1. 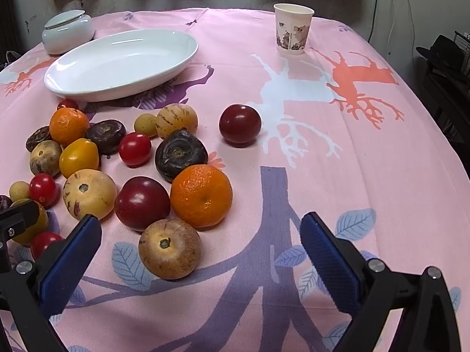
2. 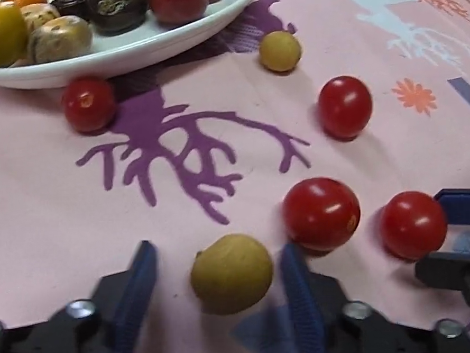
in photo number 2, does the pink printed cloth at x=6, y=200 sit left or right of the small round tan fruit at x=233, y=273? Left
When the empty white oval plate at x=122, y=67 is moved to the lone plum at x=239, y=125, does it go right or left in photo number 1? Right
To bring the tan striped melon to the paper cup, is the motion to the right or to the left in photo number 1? Right
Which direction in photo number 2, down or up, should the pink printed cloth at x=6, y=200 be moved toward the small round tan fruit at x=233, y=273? Down
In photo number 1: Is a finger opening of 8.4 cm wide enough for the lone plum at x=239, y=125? Yes
